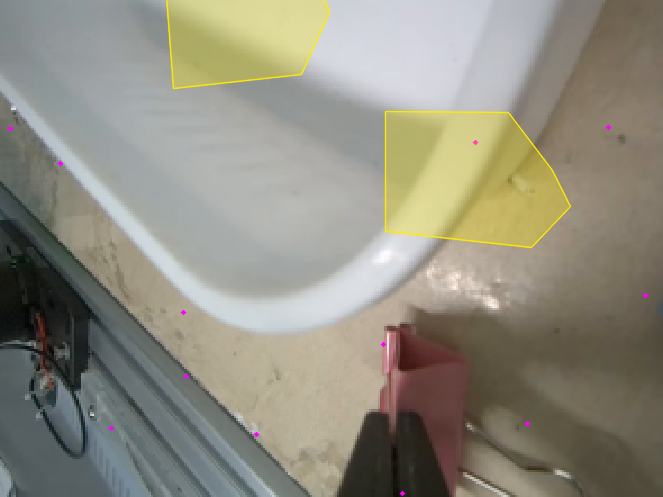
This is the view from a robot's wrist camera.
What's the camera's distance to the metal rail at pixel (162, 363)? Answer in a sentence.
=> It's about 259 millimetres away.
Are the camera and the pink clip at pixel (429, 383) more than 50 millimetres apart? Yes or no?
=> Yes
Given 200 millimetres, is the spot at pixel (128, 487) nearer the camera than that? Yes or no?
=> No
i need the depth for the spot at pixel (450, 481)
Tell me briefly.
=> 72 millimetres from the camera.
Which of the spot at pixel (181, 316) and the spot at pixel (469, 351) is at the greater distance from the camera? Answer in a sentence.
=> My answer is the spot at pixel (181, 316).
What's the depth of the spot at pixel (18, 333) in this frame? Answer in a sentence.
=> It's about 364 millimetres away.
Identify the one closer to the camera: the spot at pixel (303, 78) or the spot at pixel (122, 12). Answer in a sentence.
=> The closer one is the spot at pixel (303, 78).
